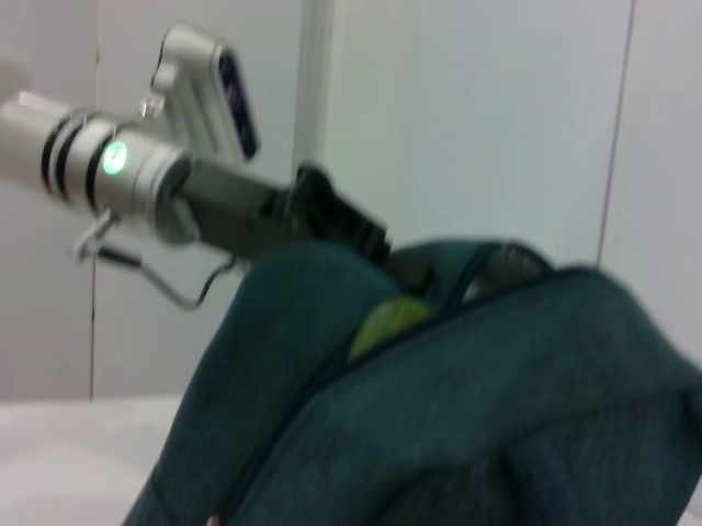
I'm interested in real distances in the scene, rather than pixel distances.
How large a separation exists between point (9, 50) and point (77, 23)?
133mm

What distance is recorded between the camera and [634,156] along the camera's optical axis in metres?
0.541

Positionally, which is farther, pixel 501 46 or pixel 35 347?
pixel 35 347

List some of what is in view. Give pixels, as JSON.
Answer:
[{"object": "cucumber", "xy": [389, 324]}]

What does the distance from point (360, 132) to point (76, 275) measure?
2.258 feet

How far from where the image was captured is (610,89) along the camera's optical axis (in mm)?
563

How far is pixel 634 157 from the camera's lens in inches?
21.29

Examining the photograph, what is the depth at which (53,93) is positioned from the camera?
1.276 m

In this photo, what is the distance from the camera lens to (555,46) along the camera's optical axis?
0.623 metres

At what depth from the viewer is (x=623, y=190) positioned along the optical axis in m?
0.552

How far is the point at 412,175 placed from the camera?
879mm

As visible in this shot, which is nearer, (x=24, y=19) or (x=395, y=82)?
(x=395, y=82)

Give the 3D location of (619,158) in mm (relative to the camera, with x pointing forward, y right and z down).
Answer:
(555, 216, -89)

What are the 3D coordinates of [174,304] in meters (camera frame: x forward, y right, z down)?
(1.382, -0.381, 0.080)

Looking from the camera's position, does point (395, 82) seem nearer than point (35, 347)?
Yes

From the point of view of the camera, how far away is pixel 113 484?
0.501 meters

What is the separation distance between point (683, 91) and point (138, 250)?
1.103 meters

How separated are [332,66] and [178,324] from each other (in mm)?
616
